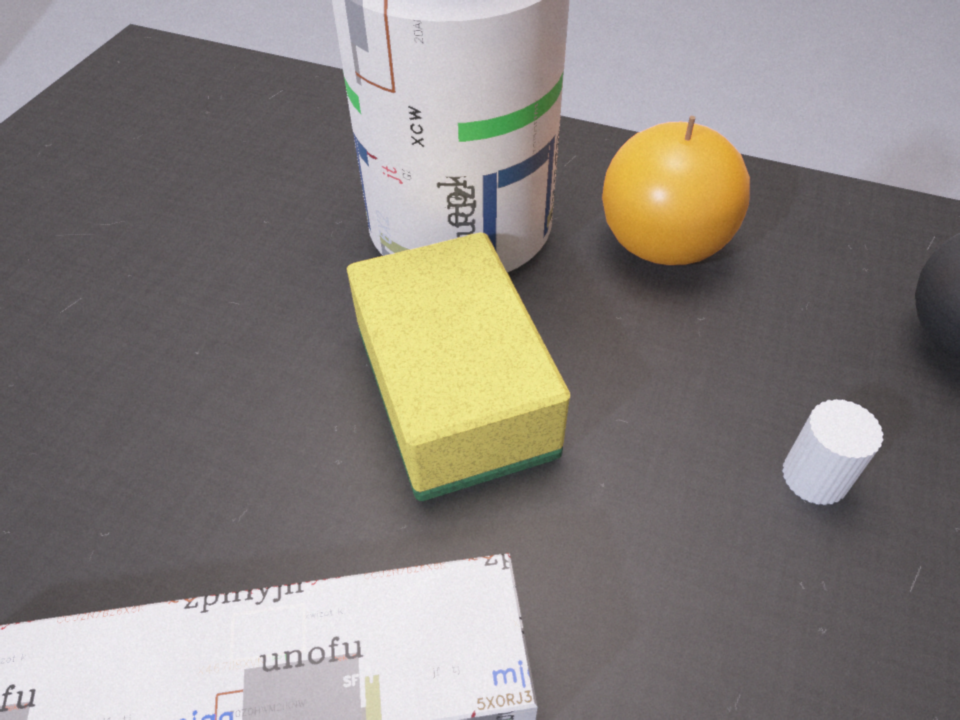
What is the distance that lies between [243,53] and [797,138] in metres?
1.340

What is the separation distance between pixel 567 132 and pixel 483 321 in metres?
0.181

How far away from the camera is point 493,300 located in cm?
28.8

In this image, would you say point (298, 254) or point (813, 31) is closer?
point (298, 254)

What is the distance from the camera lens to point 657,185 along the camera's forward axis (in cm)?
31.4

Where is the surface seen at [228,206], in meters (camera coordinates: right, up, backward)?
(-0.124, 0.076, -0.384)

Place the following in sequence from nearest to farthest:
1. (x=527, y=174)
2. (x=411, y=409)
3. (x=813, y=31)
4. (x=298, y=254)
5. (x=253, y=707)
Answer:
1. (x=253, y=707)
2. (x=411, y=409)
3. (x=527, y=174)
4. (x=298, y=254)
5. (x=813, y=31)

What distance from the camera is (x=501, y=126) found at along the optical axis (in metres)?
0.284

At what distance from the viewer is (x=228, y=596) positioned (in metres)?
0.221

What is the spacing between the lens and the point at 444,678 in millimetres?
206

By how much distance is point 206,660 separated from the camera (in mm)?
210

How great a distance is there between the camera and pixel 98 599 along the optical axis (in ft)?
0.851

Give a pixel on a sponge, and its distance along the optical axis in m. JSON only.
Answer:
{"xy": [458, 365], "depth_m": 0.269}

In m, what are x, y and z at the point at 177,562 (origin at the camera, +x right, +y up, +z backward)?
(-0.104, -0.069, -0.267)

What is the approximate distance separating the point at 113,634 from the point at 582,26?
184.9 centimetres

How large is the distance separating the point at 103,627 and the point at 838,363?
0.280 m

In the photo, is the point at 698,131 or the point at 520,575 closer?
the point at 520,575

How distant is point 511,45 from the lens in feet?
0.857
